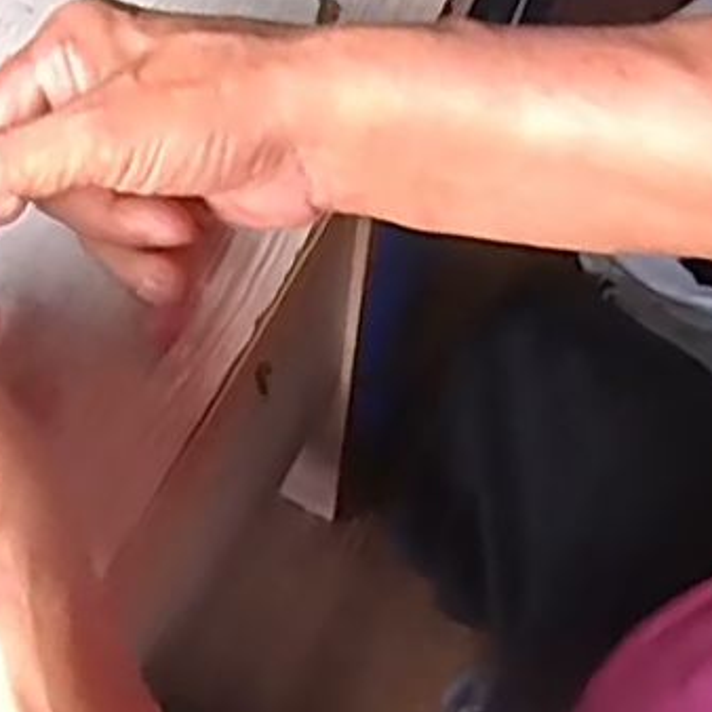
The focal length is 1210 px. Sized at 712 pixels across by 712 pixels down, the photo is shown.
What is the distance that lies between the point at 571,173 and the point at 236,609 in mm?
852

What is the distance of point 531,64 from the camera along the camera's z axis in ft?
1.124

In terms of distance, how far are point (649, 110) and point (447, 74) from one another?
0.055 m

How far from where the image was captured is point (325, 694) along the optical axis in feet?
3.743

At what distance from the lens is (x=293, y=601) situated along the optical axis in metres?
1.169

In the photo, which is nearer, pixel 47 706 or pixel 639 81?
pixel 47 706

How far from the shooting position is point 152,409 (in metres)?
0.395

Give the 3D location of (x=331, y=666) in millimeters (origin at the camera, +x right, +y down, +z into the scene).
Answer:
(-25, 295, 1159)

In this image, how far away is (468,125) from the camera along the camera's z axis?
34.7 centimetres

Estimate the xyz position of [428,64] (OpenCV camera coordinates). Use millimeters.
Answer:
(20, -82, 343)

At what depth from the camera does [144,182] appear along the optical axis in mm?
348

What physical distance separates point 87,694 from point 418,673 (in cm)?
93.8

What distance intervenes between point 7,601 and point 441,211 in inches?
6.82

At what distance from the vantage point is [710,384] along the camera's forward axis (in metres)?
0.926

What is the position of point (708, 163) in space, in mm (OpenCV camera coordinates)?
(95, -53, 345)

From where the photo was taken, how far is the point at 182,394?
39.9cm

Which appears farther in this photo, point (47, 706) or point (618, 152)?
point (618, 152)

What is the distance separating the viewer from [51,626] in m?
0.287

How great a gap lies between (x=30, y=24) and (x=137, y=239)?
0.134 meters

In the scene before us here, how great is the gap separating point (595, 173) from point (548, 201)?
0.016 m
